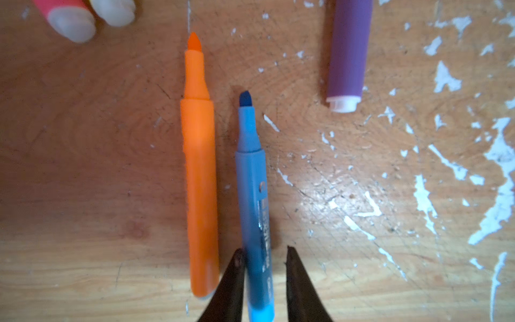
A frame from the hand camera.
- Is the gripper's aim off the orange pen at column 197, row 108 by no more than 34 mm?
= No
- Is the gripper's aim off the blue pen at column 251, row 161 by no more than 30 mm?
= No
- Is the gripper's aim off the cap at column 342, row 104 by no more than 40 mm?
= No
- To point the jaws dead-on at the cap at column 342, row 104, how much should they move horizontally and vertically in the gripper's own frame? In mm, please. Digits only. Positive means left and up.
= -38, 69
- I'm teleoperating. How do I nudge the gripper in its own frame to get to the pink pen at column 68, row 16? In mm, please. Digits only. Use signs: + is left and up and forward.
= 78, 102, 29
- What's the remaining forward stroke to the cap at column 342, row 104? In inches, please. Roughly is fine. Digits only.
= 1
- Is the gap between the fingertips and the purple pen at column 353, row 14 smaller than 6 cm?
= No
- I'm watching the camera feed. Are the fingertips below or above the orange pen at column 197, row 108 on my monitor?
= Below
